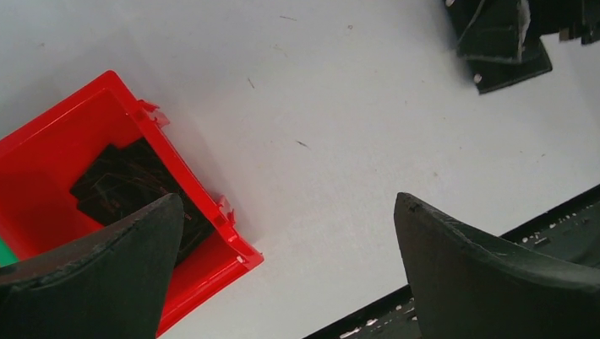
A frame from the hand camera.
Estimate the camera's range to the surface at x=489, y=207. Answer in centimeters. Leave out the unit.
36.7

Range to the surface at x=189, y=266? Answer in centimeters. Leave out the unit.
30.7

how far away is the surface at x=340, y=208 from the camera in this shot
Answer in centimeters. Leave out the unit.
34.3

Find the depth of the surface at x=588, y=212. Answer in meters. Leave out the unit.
0.381

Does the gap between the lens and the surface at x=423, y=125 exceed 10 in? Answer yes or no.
yes

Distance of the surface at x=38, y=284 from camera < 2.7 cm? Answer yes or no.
no

